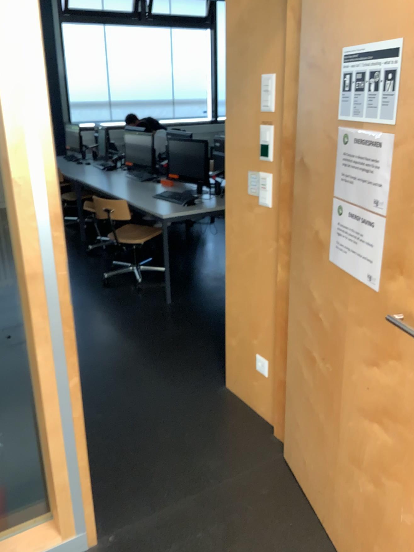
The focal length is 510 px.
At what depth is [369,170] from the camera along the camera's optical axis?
4.47ft

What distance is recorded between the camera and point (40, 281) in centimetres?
150

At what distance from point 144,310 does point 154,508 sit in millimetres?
1999

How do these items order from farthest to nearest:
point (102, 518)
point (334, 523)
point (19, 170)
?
point (102, 518) > point (334, 523) > point (19, 170)

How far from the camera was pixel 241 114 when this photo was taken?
226 centimetres

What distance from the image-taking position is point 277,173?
208 centimetres

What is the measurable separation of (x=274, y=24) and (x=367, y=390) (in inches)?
54.1

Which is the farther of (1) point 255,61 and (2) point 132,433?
(2) point 132,433

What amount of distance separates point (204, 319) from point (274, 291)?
1.58 m

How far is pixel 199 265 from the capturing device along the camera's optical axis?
15.7 ft

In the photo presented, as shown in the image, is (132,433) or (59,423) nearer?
(59,423)

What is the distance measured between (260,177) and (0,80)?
1262 mm

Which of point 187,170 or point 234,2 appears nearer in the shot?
point 234,2

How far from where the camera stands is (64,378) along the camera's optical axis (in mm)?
1653

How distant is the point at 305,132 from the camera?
5.69 ft

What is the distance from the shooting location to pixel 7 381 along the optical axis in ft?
9.82

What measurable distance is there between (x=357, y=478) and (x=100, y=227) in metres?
3.27

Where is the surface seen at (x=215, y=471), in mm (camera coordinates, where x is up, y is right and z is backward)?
(-853, 38, -2254)

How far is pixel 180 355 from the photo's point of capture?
325 centimetres

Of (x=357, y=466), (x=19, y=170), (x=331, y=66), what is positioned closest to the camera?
(x=19, y=170)

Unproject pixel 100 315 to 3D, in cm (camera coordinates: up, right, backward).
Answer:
(-29, -81, -384)

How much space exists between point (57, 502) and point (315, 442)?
95 cm

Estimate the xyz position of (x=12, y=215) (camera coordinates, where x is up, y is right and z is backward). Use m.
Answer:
(0.17, -0.55, -1.42)
